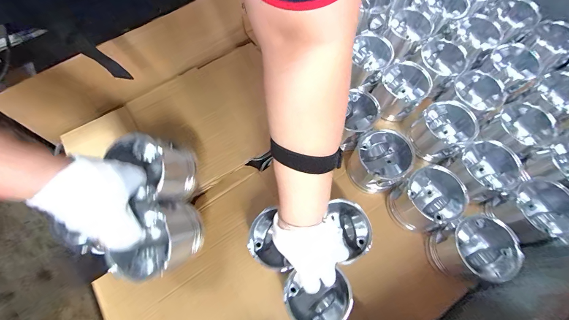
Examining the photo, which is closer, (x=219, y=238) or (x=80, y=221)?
(x=80, y=221)

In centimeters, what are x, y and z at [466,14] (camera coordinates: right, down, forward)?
(40.1, -32.1, 57.5)

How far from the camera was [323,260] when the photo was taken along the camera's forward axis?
367mm

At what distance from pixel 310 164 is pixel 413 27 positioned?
1.699 feet

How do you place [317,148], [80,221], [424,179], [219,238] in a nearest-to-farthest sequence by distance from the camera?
1. [317,148]
2. [80,221]
3. [424,179]
4. [219,238]

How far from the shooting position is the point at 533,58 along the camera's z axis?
54.4cm

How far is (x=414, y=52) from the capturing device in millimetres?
594

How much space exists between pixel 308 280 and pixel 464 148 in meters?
0.366

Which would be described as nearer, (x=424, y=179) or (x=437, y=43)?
(x=424, y=179)

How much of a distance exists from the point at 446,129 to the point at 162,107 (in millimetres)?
622

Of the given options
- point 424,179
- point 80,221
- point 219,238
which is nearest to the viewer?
point 80,221

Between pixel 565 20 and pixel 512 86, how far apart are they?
0.696 ft

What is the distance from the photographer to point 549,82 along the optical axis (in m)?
0.553

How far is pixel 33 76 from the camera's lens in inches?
19.03

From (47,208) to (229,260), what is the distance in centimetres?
28.5

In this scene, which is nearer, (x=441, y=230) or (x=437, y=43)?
(x=441, y=230)

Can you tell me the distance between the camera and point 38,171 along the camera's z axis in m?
0.263

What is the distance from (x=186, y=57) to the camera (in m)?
0.638

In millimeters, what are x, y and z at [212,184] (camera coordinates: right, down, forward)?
(-144, 49, 527)

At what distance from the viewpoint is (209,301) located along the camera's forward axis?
461 mm

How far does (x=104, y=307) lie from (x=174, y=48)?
0.538m

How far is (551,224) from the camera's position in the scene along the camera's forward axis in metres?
0.424

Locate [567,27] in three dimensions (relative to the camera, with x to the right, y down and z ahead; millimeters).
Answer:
(616, -288, 568)
